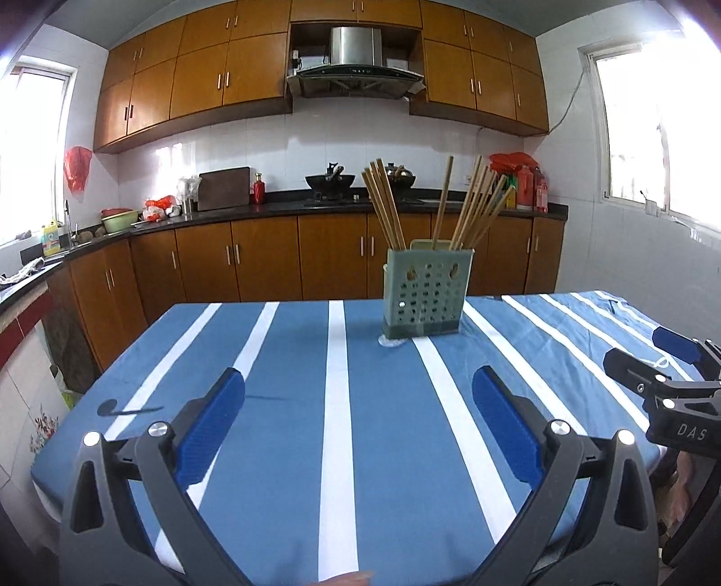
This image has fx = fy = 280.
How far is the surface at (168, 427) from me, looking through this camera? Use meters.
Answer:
0.063
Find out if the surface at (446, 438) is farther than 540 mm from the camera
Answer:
Nope.
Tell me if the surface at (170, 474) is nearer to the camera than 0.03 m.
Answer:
Nope.
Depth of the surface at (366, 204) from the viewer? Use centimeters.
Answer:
146.3
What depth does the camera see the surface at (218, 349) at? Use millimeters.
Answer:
384
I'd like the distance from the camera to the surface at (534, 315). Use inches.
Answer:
19.3
